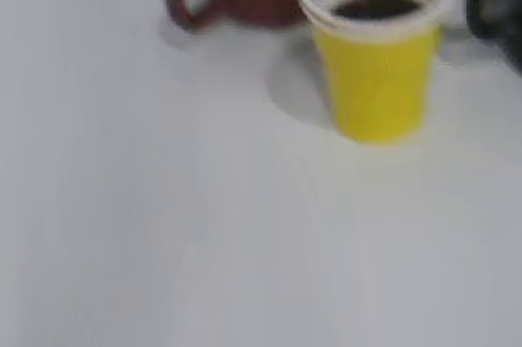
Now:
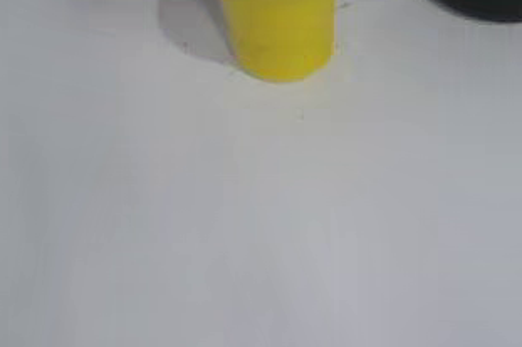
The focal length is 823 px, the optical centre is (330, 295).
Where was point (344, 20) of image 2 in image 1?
[436, 89]
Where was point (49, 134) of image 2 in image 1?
[167, 187]
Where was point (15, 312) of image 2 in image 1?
[133, 344]
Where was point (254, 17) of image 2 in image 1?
[354, 88]
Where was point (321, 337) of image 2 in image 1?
out of view
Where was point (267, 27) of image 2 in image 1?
[365, 97]
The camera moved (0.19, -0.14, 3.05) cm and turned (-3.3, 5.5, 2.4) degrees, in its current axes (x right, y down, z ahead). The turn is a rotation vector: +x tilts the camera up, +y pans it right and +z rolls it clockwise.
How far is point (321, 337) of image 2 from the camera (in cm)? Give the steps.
Match in image 1: out of view, so can't triangulate
Depth by eye: about 31.0 cm
